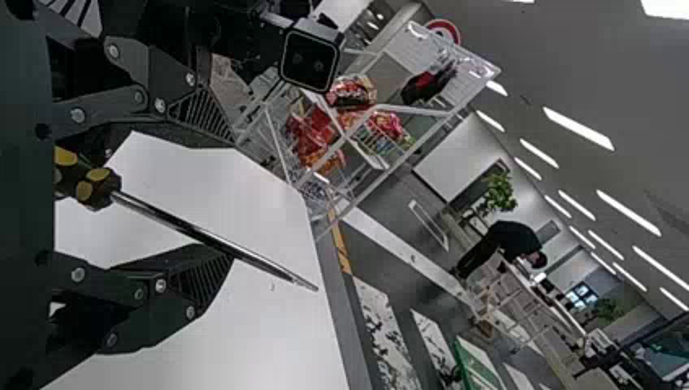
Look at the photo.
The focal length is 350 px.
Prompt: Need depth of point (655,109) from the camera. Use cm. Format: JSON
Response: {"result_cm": 327.3}

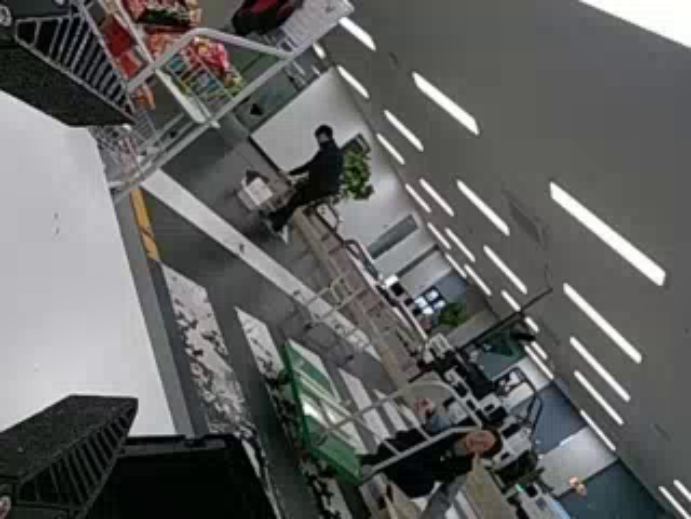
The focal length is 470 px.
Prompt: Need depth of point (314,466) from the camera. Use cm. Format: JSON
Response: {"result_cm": 272.0}

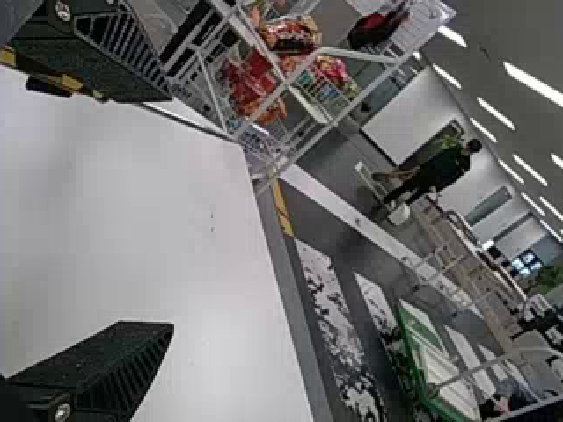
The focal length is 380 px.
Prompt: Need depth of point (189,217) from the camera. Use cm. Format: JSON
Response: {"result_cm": 65.6}

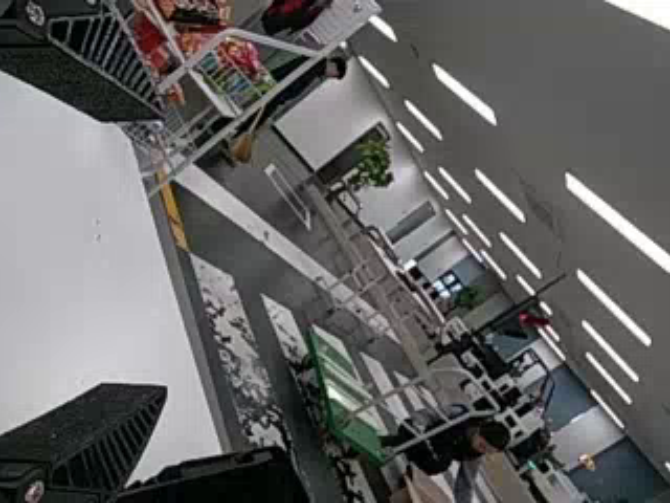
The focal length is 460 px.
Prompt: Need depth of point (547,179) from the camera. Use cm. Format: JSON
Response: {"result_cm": 519.6}

